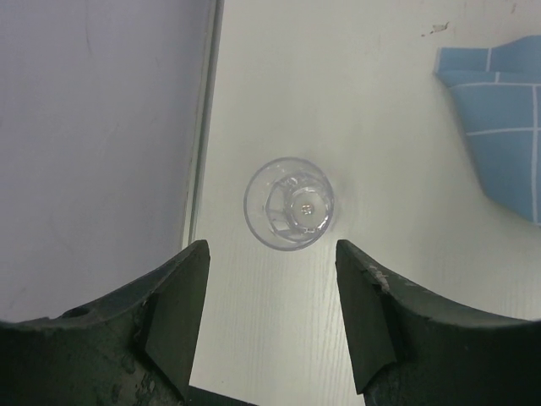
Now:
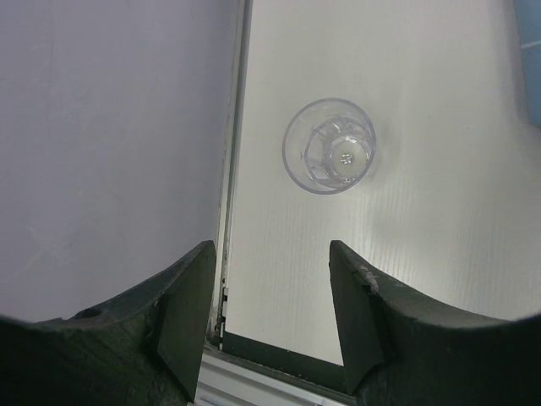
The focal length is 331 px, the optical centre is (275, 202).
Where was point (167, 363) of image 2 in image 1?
on the gripper
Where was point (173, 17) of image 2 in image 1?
[137, 65]
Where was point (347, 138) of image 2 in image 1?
[306, 189]
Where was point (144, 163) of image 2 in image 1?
[100, 211]
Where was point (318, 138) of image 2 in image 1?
[279, 189]
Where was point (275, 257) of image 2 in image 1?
[236, 306]
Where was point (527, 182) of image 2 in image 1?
[470, 237]
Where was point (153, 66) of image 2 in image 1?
[114, 113]
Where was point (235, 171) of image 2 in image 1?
[196, 215]
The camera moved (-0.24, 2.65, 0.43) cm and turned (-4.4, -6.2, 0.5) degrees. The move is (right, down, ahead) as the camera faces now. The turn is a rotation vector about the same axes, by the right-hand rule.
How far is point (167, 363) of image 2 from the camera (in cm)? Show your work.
Match in image 1: it moves with the camera, so can't triangulate
Depth by eye ≈ 8.1 cm
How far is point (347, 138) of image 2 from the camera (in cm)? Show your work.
Match in image 1: (306, 189)
Lens distortion: small
Corrected for the turn = (306, 189) rotated by (4.4, 6.2, -0.5) degrees = (343, 163)
Parallax in y = 163 - 138 = 25 px
Pixels from centre = 163 - 202 = -39 px
Depth = (focal length * move down - pixels from centre * move ahead) / parallax = (331 * 2.65 - (-39) * 0.43) / 25 = (877.15 - (-16.77)) / 25 = 893.92 / 25 = 35.8 cm
